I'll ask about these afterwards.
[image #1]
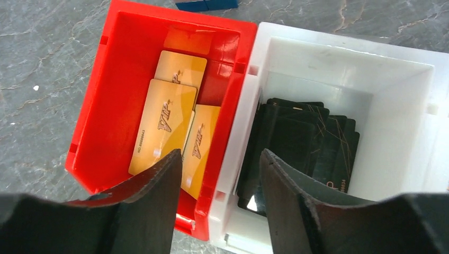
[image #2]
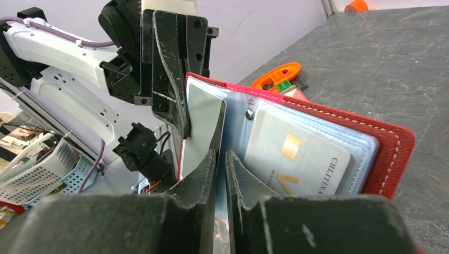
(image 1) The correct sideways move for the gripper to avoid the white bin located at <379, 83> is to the left.
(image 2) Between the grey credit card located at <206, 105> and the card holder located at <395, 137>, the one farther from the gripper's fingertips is the card holder.
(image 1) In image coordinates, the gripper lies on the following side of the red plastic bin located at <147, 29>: right.
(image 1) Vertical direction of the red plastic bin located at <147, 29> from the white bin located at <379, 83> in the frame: up
